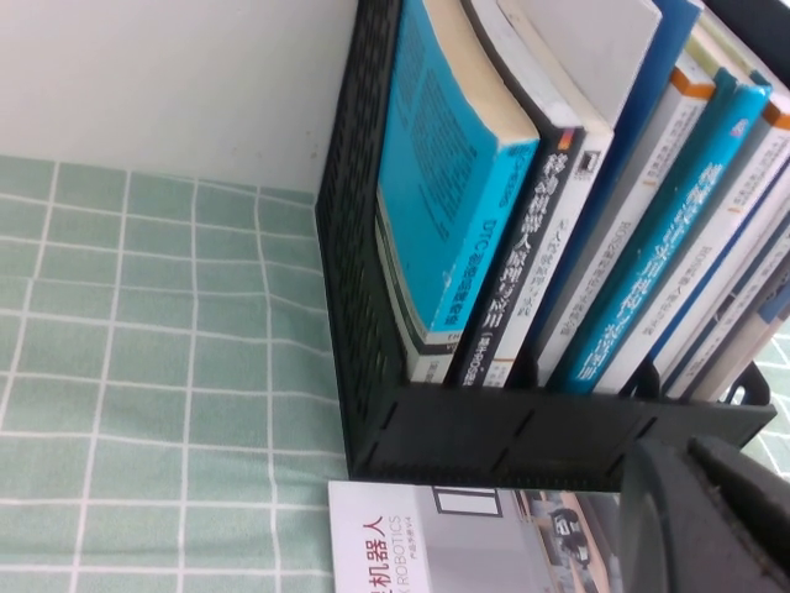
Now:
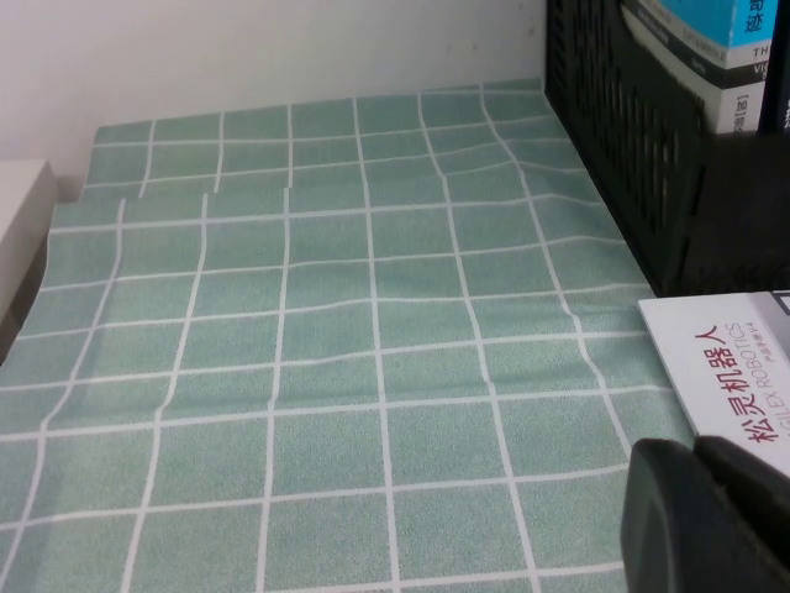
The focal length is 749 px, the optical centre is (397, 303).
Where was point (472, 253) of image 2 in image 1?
[203, 392]
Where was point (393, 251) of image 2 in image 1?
[127, 374]
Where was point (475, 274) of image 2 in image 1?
[200, 418]
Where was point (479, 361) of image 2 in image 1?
[179, 523]
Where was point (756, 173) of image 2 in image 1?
[435, 411]
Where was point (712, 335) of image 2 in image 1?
[377, 526]
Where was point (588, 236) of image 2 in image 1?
[310, 391]
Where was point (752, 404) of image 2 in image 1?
out of view
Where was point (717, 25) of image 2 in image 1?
[426, 312]
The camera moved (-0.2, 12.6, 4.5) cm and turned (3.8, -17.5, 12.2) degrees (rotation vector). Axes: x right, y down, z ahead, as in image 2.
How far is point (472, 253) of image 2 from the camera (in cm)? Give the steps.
Same point in image 1: (203, 392)
Lens distortion: small
With the camera's turn undone = (203, 392) rotated by (-3.8, 17.5, -12.2) degrees = (461, 454)
Parallax in y = 454 − 253 = 201 px
Pixels from centre = 454 − 303 = 151 px
Depth = (focal length × move down − pixels from centre × move ahead) ÷ parallax = (749 × 12.6 − 151 × 4.5) ÷ 201 = (9437.4 − 679.5) ÷ 201 = 8757.9 ÷ 201 = 43.6 cm
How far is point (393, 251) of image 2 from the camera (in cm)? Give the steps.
Same point in image 1: (127, 374)
Lens distortion: small
With the camera's turn undone = (127, 374) rotated by (-3.8, 17.5, -12.2) degrees = (389, 449)
Parallax in y = 449 − 251 = 198 px
Pixels from centre = 449 − 303 = 146 px
Depth = (focal length × move down − pixels from centre × move ahead) ÷ parallax = (749 × 12.6 − 146 × 4.5) ÷ 198 = (9437.4 − 657) ÷ 198 = 8780.4 ÷ 198 = 44.3 cm
